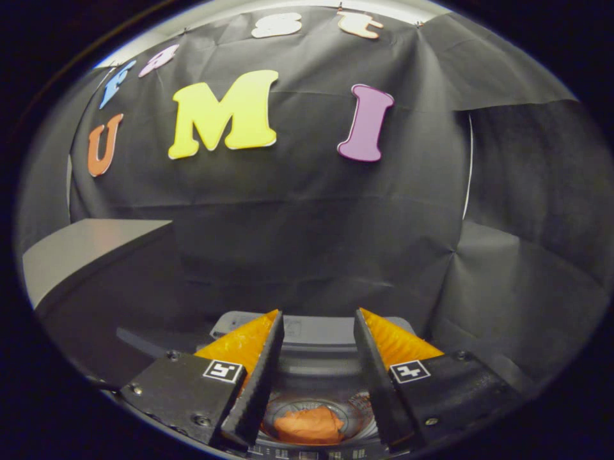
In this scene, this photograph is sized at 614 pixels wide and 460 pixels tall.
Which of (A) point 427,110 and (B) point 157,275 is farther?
(A) point 427,110

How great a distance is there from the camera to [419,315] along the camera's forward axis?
59.6 centimetres

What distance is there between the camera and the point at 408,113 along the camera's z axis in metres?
0.50

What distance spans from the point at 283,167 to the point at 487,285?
0.72 meters

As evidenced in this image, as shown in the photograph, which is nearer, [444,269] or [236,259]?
[444,269]

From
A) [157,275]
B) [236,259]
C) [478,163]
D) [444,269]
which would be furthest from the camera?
[236,259]

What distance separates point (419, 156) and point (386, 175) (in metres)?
0.13

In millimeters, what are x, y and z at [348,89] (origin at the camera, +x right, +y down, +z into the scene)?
(115, -504, 481)

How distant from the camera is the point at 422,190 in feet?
1.79

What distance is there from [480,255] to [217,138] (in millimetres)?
868

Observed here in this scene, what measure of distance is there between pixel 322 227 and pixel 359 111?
44.3 centimetres

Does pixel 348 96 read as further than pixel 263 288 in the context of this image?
No

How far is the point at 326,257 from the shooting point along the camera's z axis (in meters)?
0.69

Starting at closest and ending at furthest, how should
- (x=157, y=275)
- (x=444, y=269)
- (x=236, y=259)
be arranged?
(x=157, y=275)
(x=444, y=269)
(x=236, y=259)

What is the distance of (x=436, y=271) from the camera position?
0.56 metres

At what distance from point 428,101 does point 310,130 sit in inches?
16.58

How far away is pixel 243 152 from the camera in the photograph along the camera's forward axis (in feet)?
1.80

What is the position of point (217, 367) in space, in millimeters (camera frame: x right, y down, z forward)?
(-41, 68, 63)

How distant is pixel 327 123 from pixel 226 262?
0.62 meters

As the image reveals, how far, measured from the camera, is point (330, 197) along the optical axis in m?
0.62

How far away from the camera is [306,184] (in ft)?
1.98

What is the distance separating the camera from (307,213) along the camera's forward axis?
2.084ft

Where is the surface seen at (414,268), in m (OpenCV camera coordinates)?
(0.357, 0.149, 0.614)
